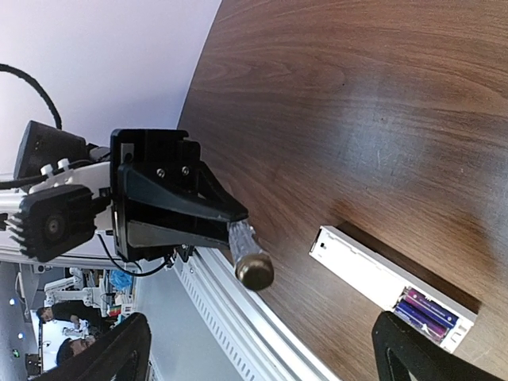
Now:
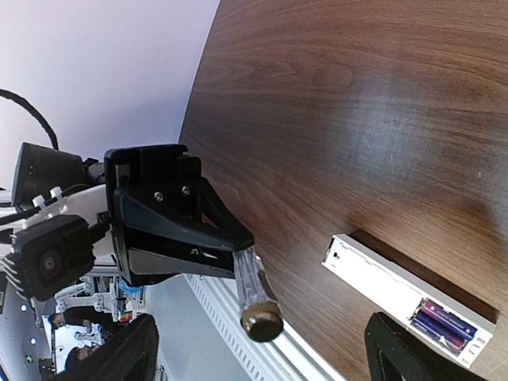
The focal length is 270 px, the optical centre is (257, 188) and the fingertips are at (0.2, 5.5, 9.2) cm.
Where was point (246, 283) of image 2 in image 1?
[240, 243]
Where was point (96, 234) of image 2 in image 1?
[99, 205]
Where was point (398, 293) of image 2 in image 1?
[382, 281]
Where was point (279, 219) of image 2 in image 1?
[269, 213]
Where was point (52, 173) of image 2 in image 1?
[58, 150]
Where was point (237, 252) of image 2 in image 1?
[232, 223]
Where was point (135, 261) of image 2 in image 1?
[133, 234]
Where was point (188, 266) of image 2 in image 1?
[185, 237]
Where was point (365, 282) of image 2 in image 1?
[350, 271]
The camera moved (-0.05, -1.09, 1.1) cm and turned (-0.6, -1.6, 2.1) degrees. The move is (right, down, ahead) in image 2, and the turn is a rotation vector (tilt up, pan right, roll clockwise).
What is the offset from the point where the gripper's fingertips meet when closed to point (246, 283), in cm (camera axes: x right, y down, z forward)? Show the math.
In image 1: (240, 243)
Lens distortion: too large to triangulate
Depth by eye ~ 9.7 cm
Right of the camera ~ -0.4 cm
Down from the camera ~ 3.6 cm
Offset = (right, down, depth) - fingertips = (-0.4, 3.6, 9.7) - (0.2, 5.5, 9.2) = (-0.6, -1.9, 0.5) cm
Is that point where the fingertips would close? maybe
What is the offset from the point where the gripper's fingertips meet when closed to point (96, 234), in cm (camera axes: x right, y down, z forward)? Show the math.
In image 1: (99, 205)
Lens distortion: too large to triangulate
Depth by eye ~ 15.0 cm
Right of the camera ~ -10.3 cm
Down from the camera ~ 2.9 cm
Offset = (right, down, depth) - fingertips = (-10.3, 2.9, 15.0) - (0.2, 5.5, 9.2) = (-10.5, -2.6, 5.8) cm
Is that point where the fingertips would close? no
